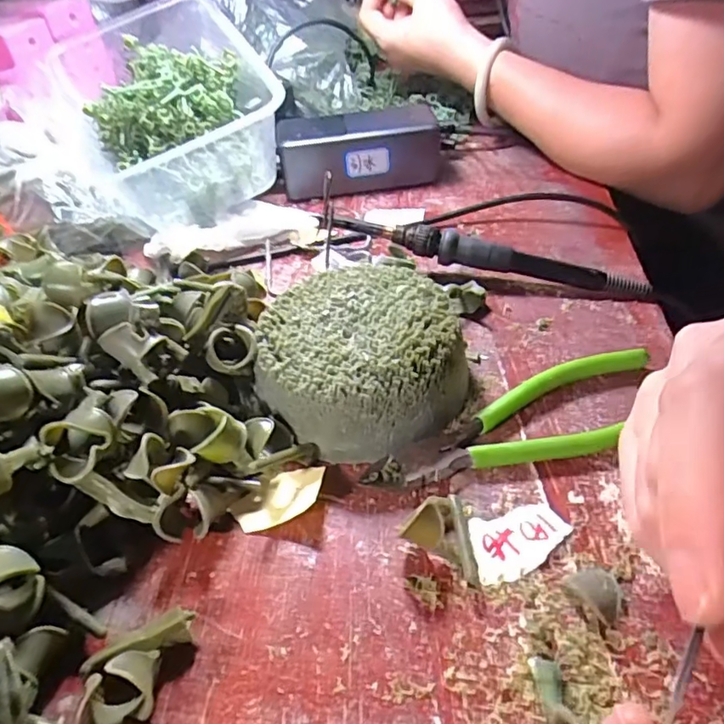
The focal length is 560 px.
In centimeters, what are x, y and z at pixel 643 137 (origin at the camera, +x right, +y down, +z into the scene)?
(20.4, -16.3, 40.6)

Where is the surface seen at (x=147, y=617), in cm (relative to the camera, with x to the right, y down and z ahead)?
(-8.4, 10.1, 22.0)

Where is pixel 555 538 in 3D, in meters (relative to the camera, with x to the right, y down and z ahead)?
(0.079, 0.072, 0.228)

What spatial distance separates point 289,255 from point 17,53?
33.2 centimetres

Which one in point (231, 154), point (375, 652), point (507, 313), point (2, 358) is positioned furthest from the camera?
point (231, 154)

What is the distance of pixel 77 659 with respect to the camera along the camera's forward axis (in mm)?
209

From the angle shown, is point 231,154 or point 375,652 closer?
point 375,652

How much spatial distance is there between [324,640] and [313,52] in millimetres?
527

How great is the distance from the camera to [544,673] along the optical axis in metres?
0.188

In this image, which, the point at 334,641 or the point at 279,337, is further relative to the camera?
the point at 279,337

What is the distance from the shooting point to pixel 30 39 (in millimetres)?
508

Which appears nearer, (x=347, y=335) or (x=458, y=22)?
(x=347, y=335)

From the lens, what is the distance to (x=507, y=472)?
10.13 inches

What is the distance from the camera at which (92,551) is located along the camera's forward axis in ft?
0.759

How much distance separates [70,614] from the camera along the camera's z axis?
0.208 meters

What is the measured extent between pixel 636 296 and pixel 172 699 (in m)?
0.317

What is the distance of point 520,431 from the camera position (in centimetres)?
27.5

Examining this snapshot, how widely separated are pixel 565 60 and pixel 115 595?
0.491 meters

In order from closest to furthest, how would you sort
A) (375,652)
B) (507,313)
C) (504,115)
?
(375,652) → (507,313) → (504,115)

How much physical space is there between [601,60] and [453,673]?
0.458 m

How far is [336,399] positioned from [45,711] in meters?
0.154

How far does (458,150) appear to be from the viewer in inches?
20.25

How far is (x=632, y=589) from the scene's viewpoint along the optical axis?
0.214 m
